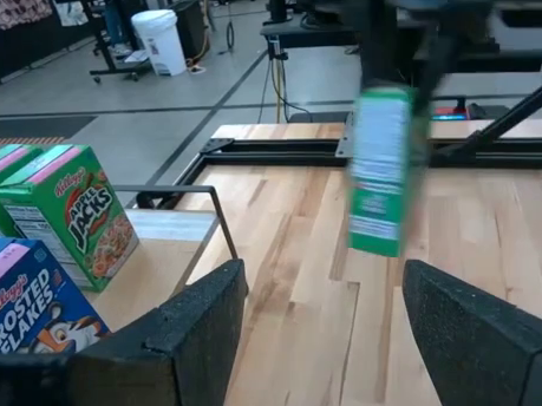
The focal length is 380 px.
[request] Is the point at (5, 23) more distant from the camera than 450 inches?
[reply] No.
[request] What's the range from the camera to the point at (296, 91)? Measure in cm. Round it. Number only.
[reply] 322
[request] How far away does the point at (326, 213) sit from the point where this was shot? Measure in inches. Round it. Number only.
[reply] 25
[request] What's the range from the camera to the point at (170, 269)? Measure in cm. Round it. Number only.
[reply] 38
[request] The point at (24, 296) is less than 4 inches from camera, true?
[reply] No.
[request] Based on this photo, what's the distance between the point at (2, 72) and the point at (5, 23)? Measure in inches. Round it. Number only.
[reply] 24
